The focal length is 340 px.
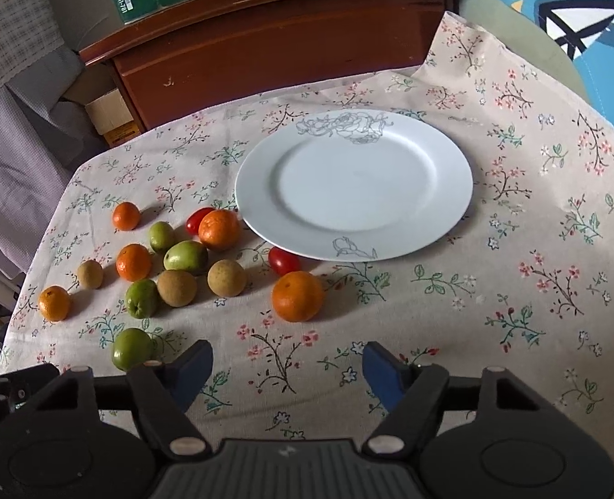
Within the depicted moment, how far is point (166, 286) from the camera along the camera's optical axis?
0.741 ft

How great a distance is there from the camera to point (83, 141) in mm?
521

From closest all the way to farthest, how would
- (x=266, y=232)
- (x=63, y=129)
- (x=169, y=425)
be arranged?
(x=169, y=425)
(x=266, y=232)
(x=63, y=129)

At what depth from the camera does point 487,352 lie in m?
0.177

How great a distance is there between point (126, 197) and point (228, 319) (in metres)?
0.231

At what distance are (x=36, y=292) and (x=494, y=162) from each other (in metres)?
0.493

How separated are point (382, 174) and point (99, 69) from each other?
0.736 m

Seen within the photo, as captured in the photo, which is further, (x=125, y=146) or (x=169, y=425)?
(x=125, y=146)

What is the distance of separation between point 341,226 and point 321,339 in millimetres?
91

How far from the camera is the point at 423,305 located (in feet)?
0.681

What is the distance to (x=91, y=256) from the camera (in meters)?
0.299

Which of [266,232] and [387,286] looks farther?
[266,232]

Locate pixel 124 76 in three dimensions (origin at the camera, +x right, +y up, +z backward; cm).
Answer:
(-23.6, 23.4, -35.6)

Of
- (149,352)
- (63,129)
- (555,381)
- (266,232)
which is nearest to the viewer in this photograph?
(555,381)

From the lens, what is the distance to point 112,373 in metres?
0.209

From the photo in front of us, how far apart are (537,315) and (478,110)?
25.7cm

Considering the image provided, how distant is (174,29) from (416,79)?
0.304 metres

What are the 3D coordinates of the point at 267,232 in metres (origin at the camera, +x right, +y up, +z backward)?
(-0.029, 0.013, -0.250)

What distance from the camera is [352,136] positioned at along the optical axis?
0.331m

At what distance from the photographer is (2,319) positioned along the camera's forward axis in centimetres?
63.1

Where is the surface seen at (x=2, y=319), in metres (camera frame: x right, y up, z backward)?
(-0.840, -0.182, -0.630)

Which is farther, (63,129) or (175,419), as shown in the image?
(63,129)

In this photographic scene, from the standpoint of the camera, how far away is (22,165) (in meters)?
0.441
